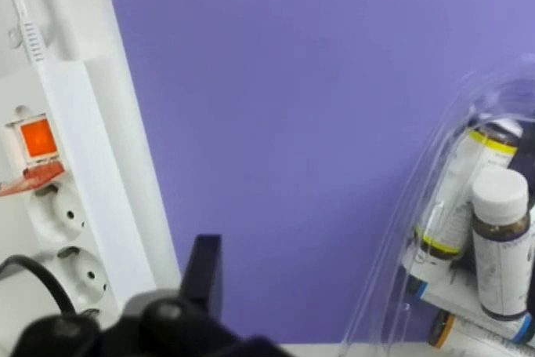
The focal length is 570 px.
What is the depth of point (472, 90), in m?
0.291
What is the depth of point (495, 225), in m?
0.239
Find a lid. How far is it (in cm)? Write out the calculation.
Location: (500, 196)
Opposite edges: (499, 166), (499, 224)
Apparent size = 224 - 166 = 58 px
Real size ≈ 2.4 cm
Distance from the camera = focal length × real size / apparent size = 570 × 2.4 / 58 = 23.6 cm
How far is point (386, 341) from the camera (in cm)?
34.3
